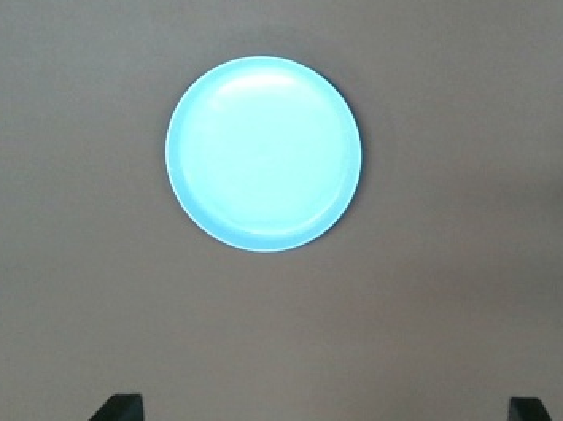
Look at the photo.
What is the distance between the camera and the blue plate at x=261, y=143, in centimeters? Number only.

59.4

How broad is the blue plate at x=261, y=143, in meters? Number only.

0.185

